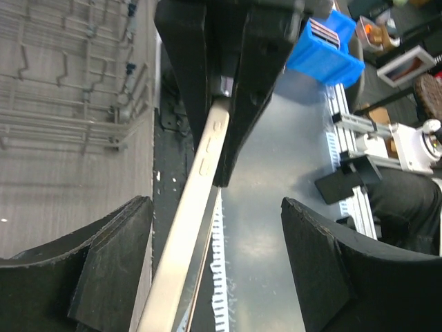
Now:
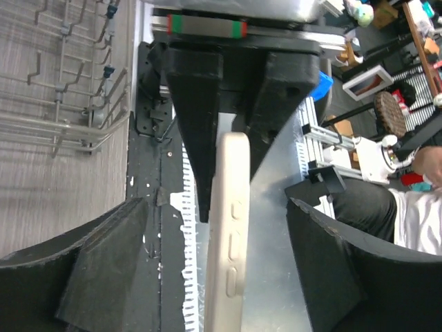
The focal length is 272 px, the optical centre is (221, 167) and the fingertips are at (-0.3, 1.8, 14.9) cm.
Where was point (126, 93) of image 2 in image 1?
[147, 87]
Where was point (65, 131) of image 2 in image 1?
[91, 127]
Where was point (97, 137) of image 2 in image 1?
[122, 132]
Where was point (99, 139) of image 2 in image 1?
[124, 134]
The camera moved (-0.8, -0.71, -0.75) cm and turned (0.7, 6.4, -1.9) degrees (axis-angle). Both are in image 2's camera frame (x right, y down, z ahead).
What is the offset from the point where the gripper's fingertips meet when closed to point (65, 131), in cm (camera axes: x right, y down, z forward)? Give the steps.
Same point in image 1: (91, 127)
Lens distortion: small
With the camera's turn undone = (91, 127) rotated by (-0.7, -6.4, 1.9) degrees = (53, 123)
Disparity in x = 53 − 65 = -12 px
Pixels from centre = 53 − 221 = -168 px
Depth = (focal length × move right − pixels from centre × move ahead) ÷ disparity = (272 × (-0.8) − (-168) × (-0.75)) ÷ (-12) = (-217.6 − 126) ÷ (-12) = -343.6 ÷ (-12) = 28.6 cm
Right of the camera ≈ -16.5 cm
Down from the camera ≈ -3.9 cm
Offset = (right, down, depth) − fingertips = (-16.5, -3.9, 28.6) − (-0.3, 1.8, 14.9) = (-16.2, -5.7, 13.7) cm
Would the fingertips close on that exact spot? no
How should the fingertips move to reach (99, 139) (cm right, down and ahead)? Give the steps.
Same point in image 1: (124, 134)
Lens distortion: small, but the parallax is too slight for a reliable depth
Depth by eye ≈ 31.0 cm
Right of the camera ≈ -14.1 cm
Down from the camera ≈ -3.2 cm
Offset = (right, down, depth) − fingertips = (-14.1, -3.2, 31.0) − (-0.3, 1.8, 14.9) = (-13.8, -5.0, 16.1) cm
Would the fingertips close on that exact spot? no
